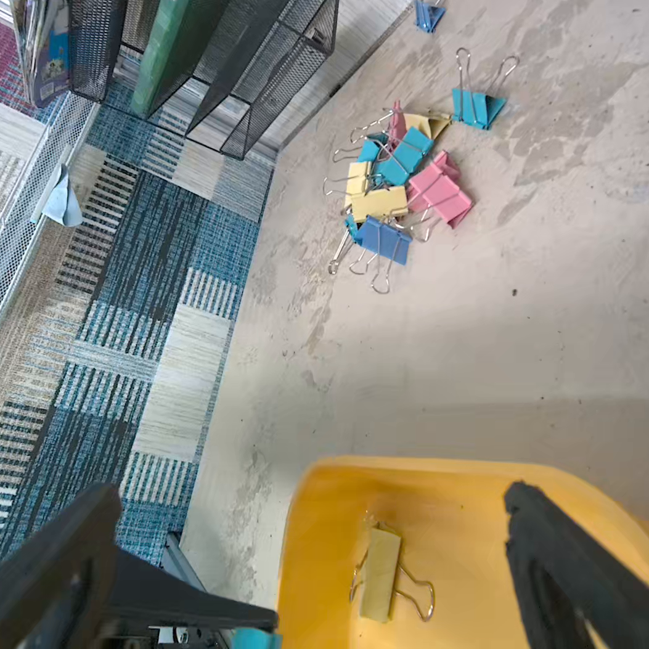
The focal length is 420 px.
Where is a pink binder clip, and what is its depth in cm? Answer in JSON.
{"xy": [434, 193], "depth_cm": 34.8}
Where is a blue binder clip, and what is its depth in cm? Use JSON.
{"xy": [475, 108], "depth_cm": 35.2}
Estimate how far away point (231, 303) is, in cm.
85.8
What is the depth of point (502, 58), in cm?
36.6
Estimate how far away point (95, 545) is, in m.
0.087
